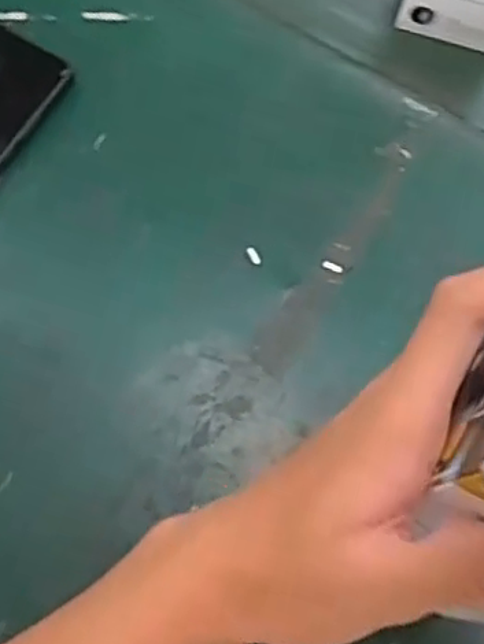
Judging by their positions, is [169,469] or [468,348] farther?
[169,469]

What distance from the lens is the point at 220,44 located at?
50.8 cm

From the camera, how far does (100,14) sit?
0.511 meters

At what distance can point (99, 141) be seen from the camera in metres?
0.483

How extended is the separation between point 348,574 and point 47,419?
0.739 ft

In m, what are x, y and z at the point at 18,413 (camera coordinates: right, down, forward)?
(-0.119, 0.048, 0.429)

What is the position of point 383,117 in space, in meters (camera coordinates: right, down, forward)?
(0.087, -0.127, 0.499)

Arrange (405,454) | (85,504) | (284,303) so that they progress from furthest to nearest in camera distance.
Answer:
(284,303), (85,504), (405,454)

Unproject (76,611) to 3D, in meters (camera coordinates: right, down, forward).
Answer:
(-0.064, 0.112, 0.316)

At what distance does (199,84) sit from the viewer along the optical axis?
0.499 m

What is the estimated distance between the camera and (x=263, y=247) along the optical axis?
473 millimetres

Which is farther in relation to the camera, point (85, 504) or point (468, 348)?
point (85, 504)

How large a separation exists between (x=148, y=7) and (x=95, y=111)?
0.282 feet

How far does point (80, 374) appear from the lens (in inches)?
17.38

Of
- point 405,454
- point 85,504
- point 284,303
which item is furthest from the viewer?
point 284,303

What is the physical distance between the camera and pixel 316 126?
497mm

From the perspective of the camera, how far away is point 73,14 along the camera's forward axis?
510 millimetres

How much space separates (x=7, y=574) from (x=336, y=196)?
0.903 ft

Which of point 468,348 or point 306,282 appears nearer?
point 468,348

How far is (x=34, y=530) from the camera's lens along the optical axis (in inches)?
16.11

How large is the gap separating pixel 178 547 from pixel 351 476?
0.076 m

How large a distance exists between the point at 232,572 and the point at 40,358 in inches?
8.19

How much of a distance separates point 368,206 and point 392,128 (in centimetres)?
5.8
